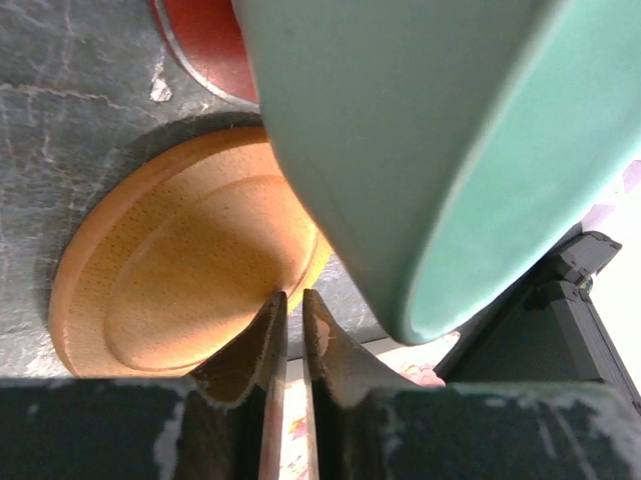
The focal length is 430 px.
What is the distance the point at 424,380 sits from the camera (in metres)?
0.404

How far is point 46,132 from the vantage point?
0.234 ft

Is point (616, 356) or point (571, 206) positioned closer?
point (571, 206)

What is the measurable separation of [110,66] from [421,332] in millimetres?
67

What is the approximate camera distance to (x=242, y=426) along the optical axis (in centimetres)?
4.6

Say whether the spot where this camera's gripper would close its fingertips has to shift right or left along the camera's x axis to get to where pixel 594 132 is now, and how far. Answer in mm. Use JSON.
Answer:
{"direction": "right", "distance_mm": 62}

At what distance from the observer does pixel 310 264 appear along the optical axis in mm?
147

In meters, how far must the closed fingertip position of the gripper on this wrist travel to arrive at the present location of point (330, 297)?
0.048

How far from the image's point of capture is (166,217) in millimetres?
93

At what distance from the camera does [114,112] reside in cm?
7.7

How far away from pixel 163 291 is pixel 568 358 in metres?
0.468

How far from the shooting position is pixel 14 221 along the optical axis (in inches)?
3.03

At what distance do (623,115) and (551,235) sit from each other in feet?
0.082

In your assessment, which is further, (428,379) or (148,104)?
(428,379)

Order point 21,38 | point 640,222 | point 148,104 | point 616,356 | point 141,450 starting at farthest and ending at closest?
point 640,222, point 616,356, point 148,104, point 21,38, point 141,450

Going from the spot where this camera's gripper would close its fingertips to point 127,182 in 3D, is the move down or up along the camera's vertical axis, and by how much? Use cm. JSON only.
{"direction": "up", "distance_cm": 3.1}

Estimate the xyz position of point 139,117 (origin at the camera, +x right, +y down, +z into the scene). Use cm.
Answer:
(-3.5, -2.4, 8.1)

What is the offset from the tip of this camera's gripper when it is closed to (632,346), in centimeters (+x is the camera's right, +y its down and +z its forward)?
(55.1, 16.6, 62.7)

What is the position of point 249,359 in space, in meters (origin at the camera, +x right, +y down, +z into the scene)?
(-0.014, 0.024, 0.085)

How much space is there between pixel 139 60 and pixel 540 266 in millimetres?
572

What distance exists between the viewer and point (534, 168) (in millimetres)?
84

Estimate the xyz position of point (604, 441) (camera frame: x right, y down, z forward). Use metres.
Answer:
(0.021, 0.015, 0.033)

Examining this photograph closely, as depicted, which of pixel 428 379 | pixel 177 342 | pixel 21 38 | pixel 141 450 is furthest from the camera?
pixel 428 379

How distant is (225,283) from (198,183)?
1.52 inches

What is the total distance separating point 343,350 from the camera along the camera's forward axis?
0.299 ft

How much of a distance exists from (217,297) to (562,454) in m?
0.103

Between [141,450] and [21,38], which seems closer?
[141,450]
